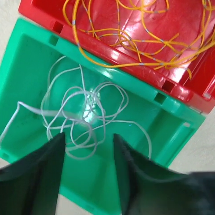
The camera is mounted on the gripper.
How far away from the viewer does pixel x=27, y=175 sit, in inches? 2.6 inches.
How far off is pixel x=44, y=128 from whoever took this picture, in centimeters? 20.6 centimeters.
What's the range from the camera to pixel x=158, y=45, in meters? 0.186 meters.
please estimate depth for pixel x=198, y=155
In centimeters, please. 20.7 centimeters.
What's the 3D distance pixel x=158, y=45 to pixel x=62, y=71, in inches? 4.4 inches.
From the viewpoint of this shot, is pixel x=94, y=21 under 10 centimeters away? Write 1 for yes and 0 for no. 0
